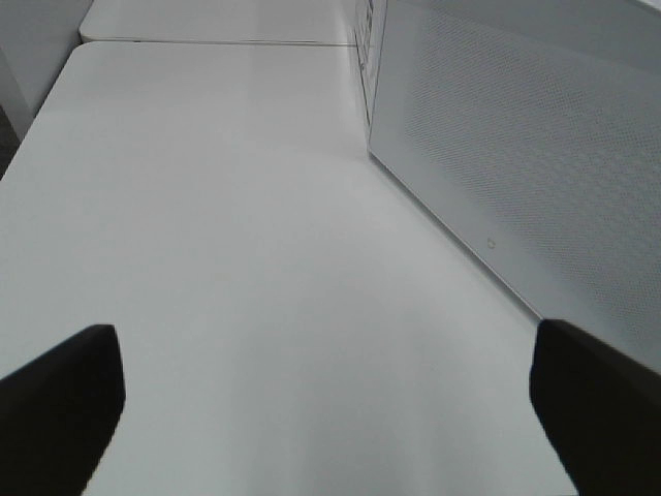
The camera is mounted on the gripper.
**Which is closer to where the photo was taken from, point (568, 82) or the microwave door at pixel (516, 155)?**
Point (568, 82)

**Is the separation between point (618, 402) and the camera under 0.17 m? Reply YES or NO.**
YES

**Estimate the distance that separates point (618, 402) and the microwave door at pixel (516, 155). Answer in m.**
0.295 m

**Tell me how far into the scene point (577, 60) sits, measured from the camera. Answer in m.**
0.296 m

**Is point (274, 389) out past 0.74 m from the camera? Reply YES or NO.**
NO

**Please compare point (637, 456) and point (389, 28) and say which is nearer to the camera.**
Point (637, 456)

